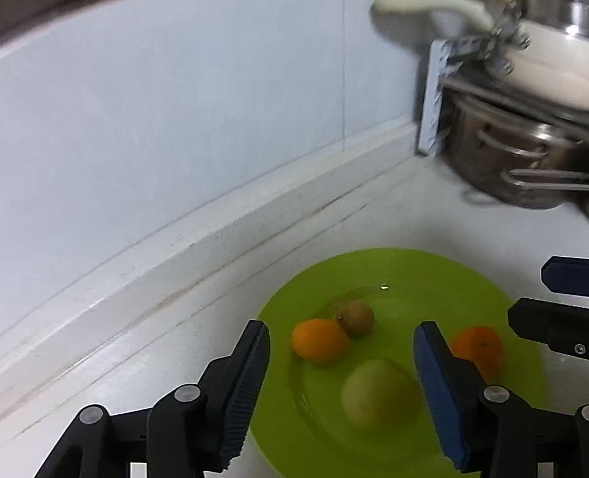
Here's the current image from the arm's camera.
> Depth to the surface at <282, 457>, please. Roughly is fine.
7 inches
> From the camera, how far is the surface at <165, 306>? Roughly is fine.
12 inches
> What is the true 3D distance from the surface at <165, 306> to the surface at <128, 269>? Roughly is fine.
2 inches
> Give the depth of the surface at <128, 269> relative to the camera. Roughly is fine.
11 inches
